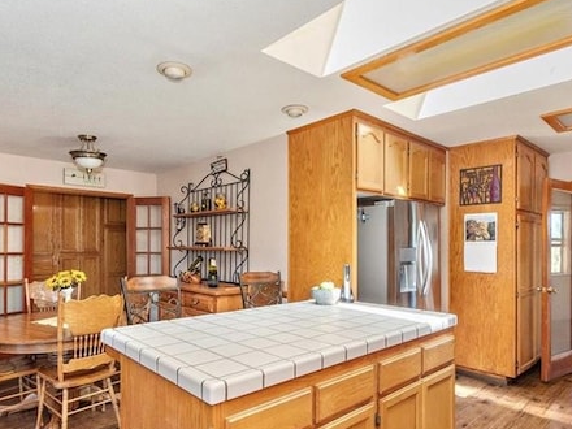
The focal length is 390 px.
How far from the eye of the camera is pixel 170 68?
88.3 inches

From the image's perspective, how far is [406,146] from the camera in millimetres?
3699

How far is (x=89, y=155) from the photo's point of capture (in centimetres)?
344

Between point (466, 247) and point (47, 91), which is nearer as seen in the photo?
point (47, 91)

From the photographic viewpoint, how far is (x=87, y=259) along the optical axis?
5374 millimetres

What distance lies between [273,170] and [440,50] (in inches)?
77.2

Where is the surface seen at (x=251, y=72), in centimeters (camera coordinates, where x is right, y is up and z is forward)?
(-21, 85, 237)

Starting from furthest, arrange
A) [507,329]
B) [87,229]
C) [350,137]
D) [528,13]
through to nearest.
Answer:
[87,229] → [507,329] → [350,137] → [528,13]

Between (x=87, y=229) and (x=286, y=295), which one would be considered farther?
(x=87, y=229)

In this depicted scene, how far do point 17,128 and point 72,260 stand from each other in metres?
2.38

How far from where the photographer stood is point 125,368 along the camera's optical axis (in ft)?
5.17

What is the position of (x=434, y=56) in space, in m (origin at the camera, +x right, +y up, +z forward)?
(0.83, 0.88, 2.32)

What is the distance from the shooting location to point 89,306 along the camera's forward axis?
94.9 inches

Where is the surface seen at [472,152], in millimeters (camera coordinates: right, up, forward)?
(1860, 609, 4111)

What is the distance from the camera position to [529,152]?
4.07m

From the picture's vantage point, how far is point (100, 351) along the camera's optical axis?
2.58 metres

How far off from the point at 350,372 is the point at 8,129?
3632 mm

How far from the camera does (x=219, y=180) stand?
15.0 ft

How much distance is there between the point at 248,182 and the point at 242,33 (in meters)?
2.29

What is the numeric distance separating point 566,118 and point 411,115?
1.25 m

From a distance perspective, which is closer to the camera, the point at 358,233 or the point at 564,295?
the point at 358,233

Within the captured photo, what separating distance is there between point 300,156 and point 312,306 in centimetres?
148

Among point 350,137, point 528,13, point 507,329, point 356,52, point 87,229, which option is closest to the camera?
point 528,13
